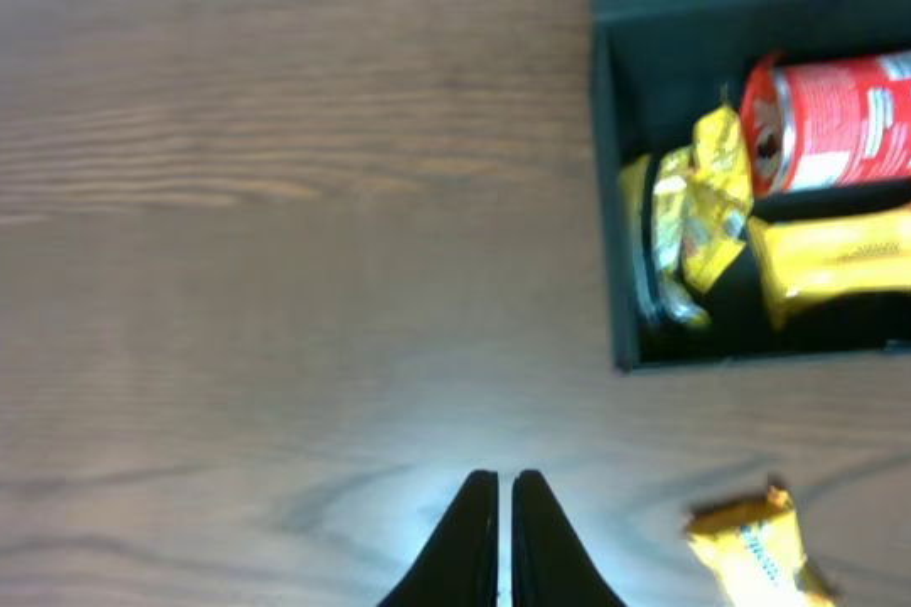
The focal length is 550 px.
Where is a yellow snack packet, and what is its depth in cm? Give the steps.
Position in the image: (743, 533)
Opposite edges: (717, 577), (802, 542)
Apparent size = √((802 - 717)² + (577 - 542)²) = 92 px
Real size ≈ 5.2 cm
Depth = focal length × real size / apparent size = 550 × 5.2 / 92 = 31.1 cm
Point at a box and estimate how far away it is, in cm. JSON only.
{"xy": [679, 49], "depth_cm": 30.6}
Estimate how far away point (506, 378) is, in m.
0.35
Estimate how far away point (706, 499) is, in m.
0.33
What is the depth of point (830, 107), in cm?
26.9
